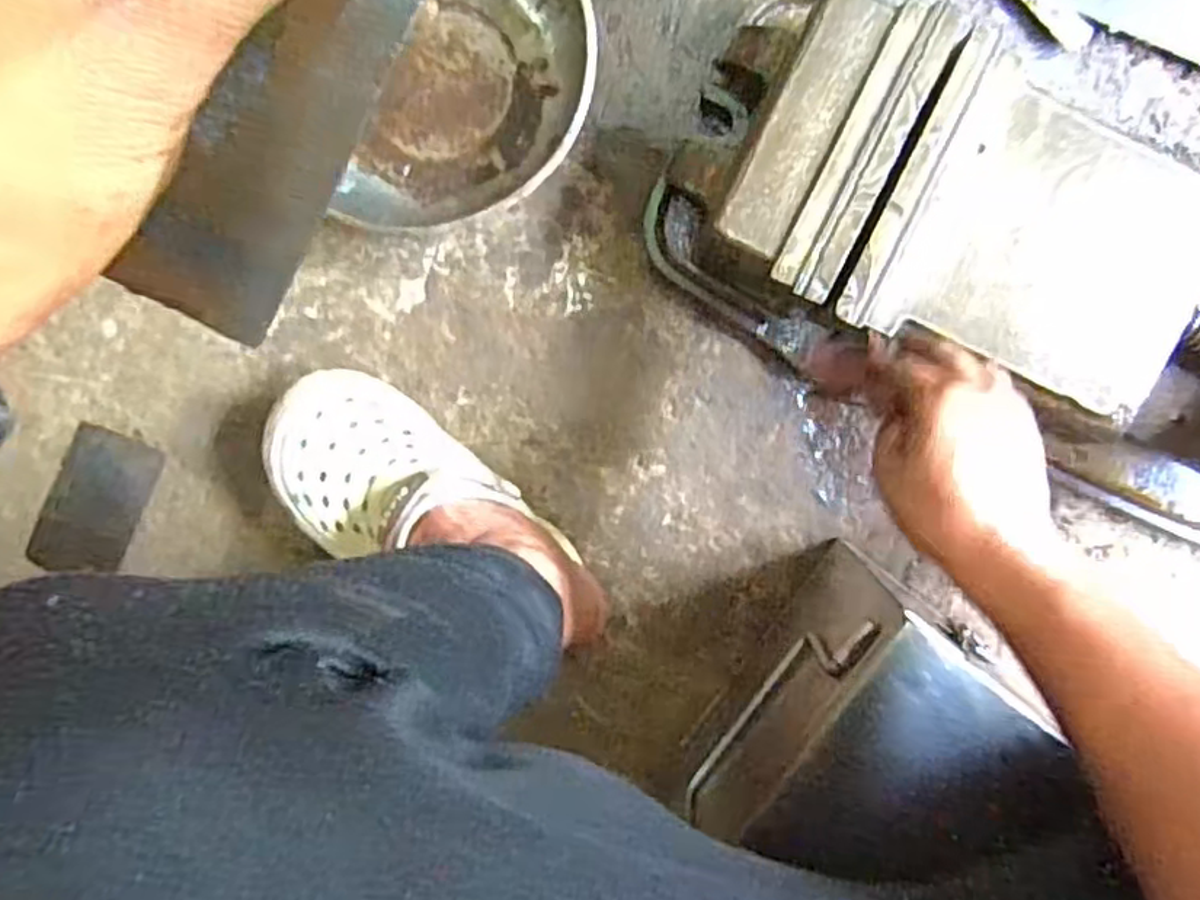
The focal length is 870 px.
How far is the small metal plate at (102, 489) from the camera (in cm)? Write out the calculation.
Edge pixels: (123, 434), (63, 573)
Physical span ≈ 11.7 cm
Span in the image = √((123 - 63)² + (573 - 434)²) = 151 px
Depth = focal length · physical span / span in the image = 870 · 11.7 / 151 = 67.4 cm
